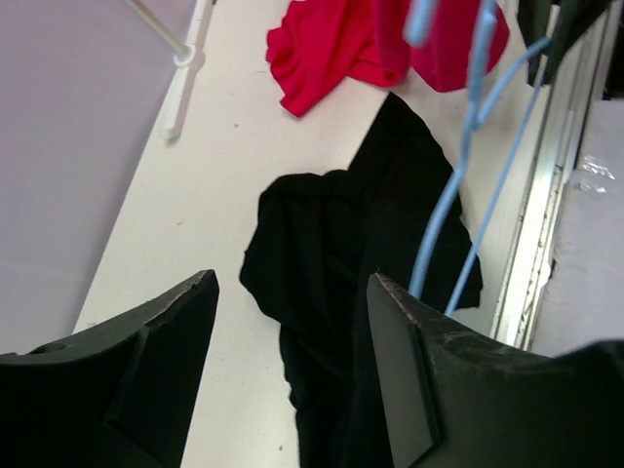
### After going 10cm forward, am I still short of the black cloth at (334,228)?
yes

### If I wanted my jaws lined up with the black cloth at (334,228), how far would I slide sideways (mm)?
right: 46mm

